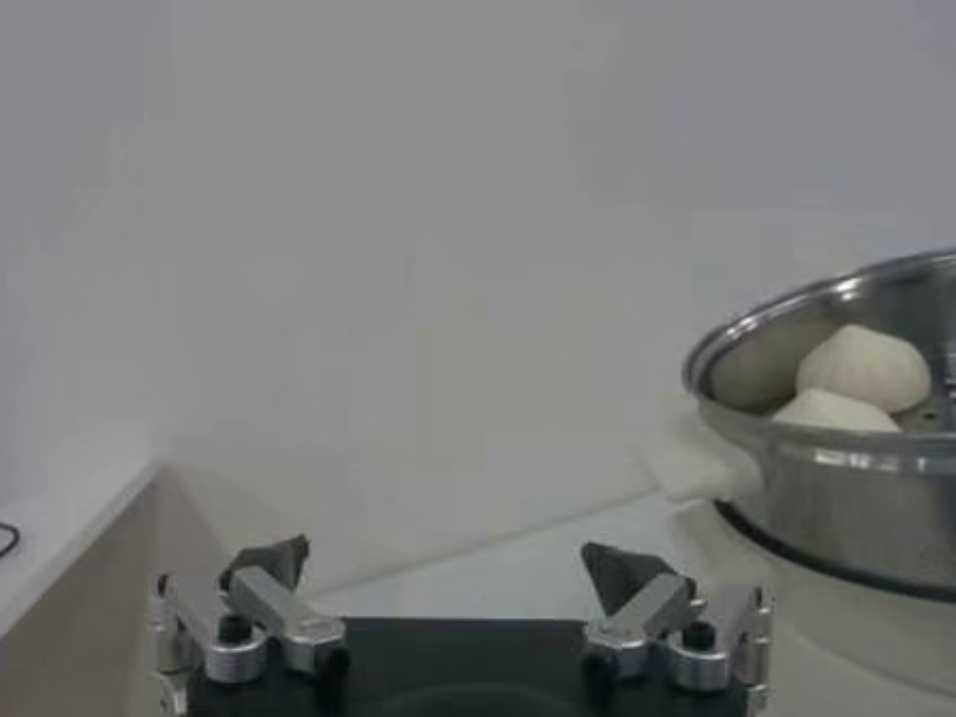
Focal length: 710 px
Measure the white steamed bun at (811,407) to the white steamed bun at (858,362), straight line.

about 8.8 cm

